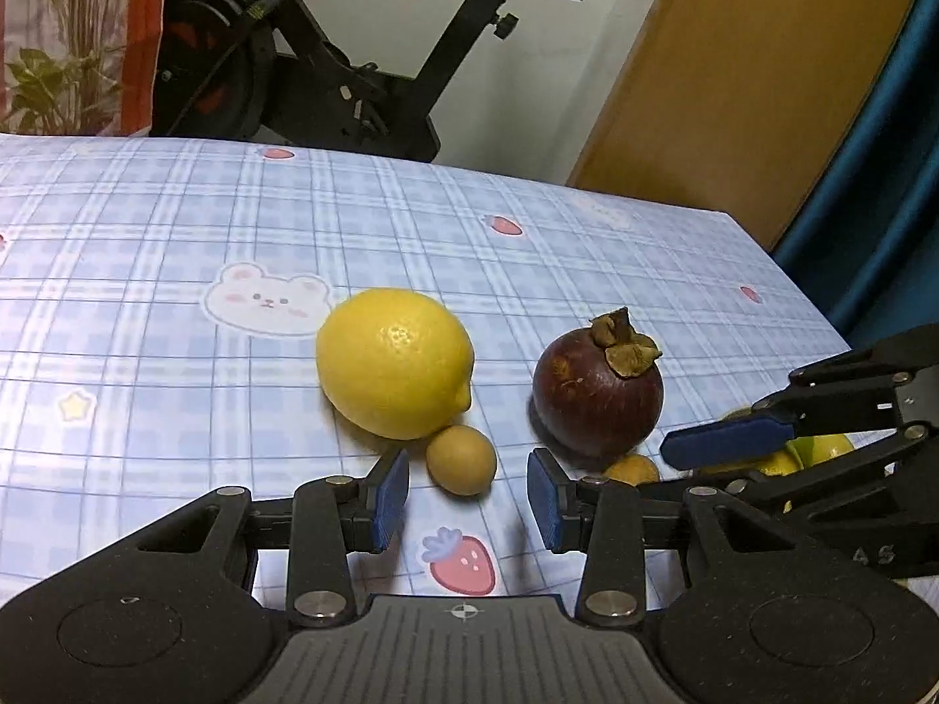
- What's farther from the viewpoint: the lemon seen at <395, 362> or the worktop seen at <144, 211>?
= worktop
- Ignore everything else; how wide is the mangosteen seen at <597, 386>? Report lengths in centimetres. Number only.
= 5.6
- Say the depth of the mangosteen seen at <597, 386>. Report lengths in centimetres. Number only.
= 17.7
